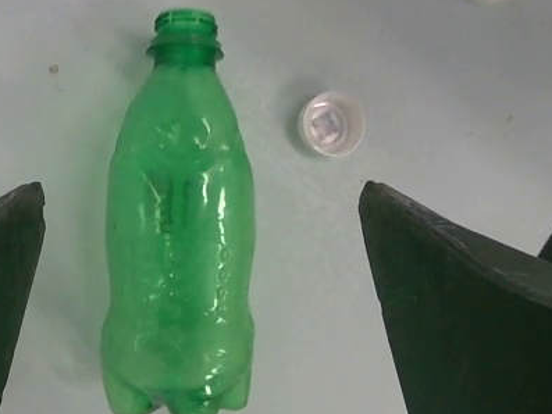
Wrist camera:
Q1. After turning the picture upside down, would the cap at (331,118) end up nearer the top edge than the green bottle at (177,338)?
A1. no

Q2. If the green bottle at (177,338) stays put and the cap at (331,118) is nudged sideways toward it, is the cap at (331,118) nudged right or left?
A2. left

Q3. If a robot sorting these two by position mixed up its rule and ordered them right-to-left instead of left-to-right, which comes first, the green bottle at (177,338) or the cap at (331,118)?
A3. the cap

